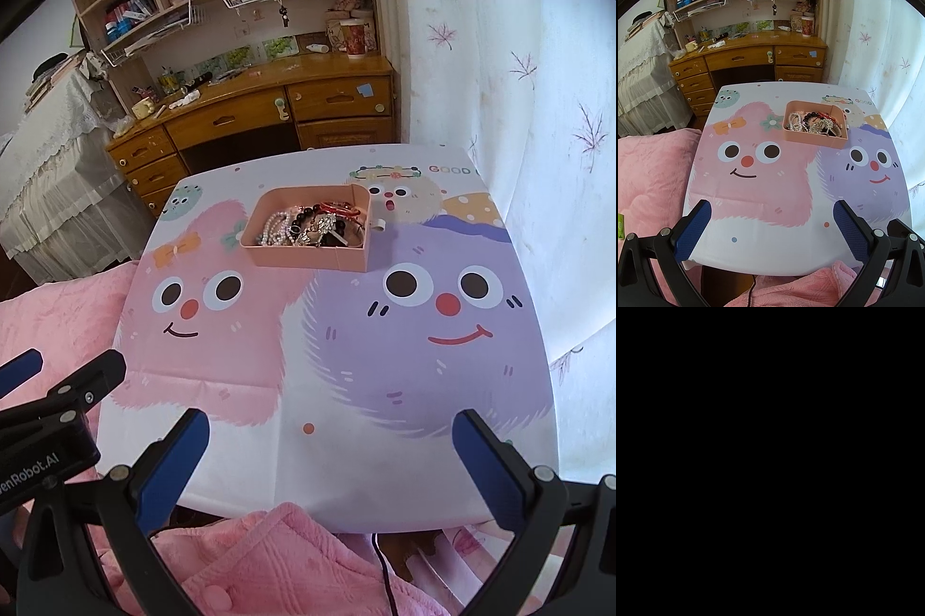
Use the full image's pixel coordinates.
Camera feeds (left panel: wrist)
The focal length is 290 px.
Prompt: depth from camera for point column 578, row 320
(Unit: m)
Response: ~0.209 m

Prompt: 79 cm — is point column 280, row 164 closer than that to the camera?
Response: yes

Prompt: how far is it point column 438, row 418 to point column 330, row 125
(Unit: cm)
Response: ~97.5 cm

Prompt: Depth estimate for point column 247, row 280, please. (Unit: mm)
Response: ~422 mm

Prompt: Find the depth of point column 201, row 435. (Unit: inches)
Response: ~4.0 in

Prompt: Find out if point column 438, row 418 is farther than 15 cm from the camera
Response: yes

